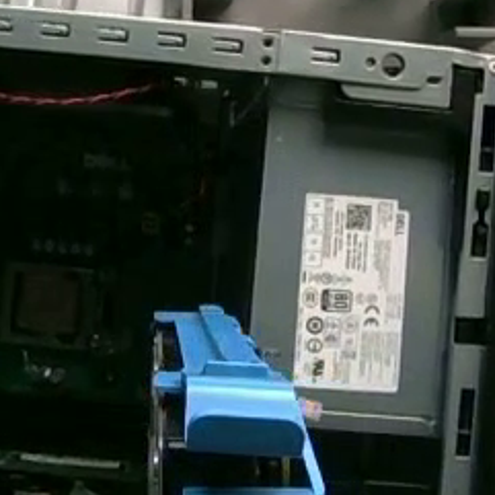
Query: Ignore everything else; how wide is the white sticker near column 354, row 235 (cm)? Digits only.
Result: 4.2
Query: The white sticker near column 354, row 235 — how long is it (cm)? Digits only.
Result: 7.6
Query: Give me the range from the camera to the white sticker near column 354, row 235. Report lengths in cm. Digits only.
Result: 32.6
